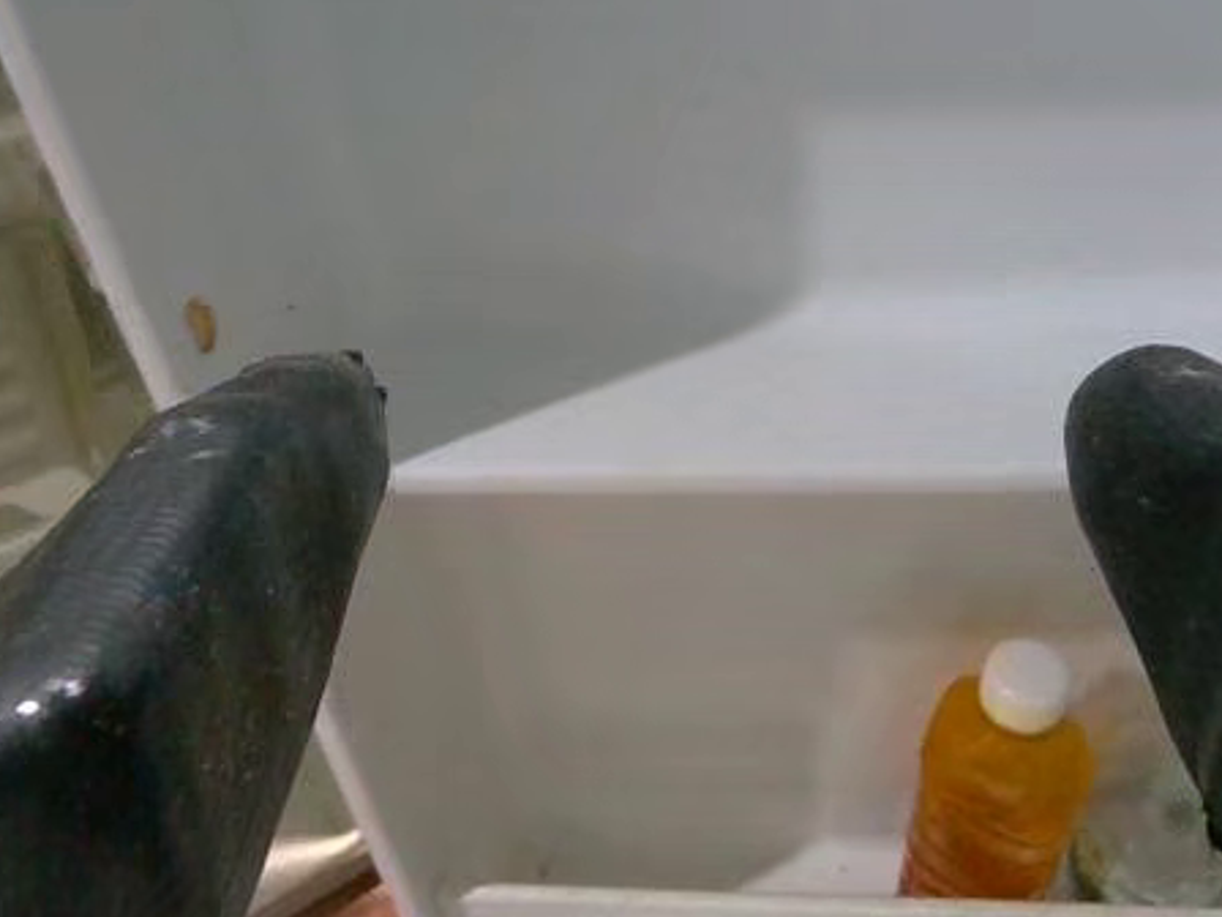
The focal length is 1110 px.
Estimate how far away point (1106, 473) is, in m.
0.10
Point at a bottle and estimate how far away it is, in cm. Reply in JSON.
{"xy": [1005, 765], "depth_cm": 40.2}
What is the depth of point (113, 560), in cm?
6.3
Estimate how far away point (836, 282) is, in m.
0.32
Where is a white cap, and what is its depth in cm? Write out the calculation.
Position in the image: (1024, 678)
Opposite edges: (1025, 639), (1025, 732)
Apparent span = 732 - 639 = 93 px
Actual span: about 3.2 cm
Depth = focal length * actual span / apparent span = 1110 * 3.2 / 93 = 38.2 cm
